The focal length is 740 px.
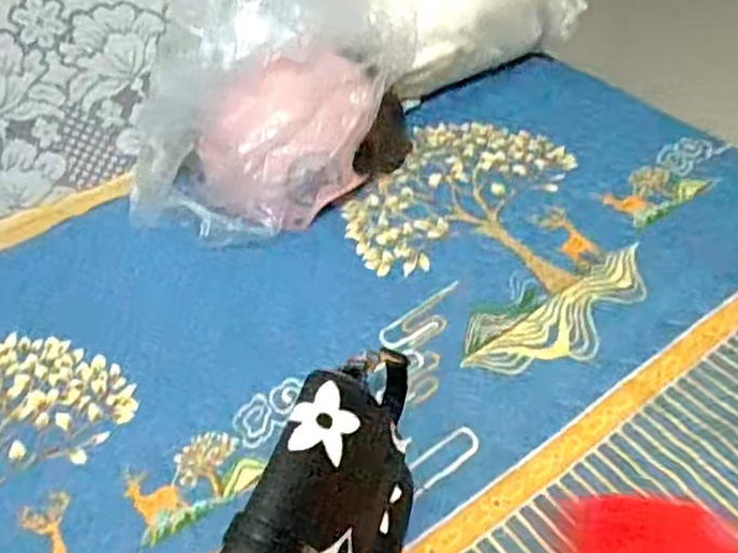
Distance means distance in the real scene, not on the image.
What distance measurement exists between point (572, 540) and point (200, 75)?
58.1 cm

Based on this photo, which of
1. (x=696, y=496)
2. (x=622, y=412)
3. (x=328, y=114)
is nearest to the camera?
(x=696, y=496)

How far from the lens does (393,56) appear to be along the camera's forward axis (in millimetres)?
839

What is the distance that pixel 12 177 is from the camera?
2.817 feet

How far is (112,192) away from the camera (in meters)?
0.915

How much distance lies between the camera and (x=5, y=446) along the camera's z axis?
65.5 centimetres

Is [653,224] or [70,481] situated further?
[653,224]

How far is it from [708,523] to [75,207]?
749 mm

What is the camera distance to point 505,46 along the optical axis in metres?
1.023

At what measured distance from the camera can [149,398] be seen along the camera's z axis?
694 mm

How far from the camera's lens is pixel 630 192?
2.844 feet

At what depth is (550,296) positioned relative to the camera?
759mm

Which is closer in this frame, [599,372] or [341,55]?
[599,372]

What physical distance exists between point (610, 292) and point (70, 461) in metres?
0.539

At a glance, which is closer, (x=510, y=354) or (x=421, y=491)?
(x=421, y=491)

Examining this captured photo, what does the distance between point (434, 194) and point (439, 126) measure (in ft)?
0.462

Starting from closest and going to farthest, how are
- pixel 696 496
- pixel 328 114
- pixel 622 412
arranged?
1. pixel 696 496
2. pixel 622 412
3. pixel 328 114

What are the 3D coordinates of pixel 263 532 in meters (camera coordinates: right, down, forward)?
(-0.063, 0.152, 0.443)

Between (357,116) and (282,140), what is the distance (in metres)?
0.088

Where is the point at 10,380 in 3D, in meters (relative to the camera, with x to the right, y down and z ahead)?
(-0.353, 0.103, 0.713)

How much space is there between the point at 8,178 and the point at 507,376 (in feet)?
2.027

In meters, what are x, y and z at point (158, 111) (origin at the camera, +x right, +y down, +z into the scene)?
(-0.240, -0.188, 0.825)

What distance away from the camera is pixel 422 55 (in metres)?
0.947
